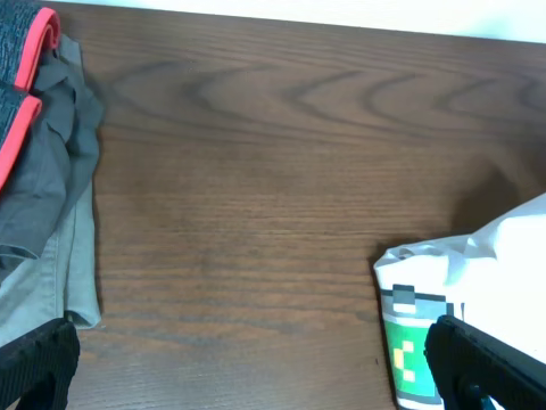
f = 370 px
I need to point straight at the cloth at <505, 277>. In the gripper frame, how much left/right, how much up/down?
It's 22.6 cm to the right and 13.0 cm down.
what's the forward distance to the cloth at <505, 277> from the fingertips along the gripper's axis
Around 19.7 cm to go.
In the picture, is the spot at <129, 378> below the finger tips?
Yes.
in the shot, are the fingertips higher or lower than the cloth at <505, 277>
The fingertips are lower in the shot.
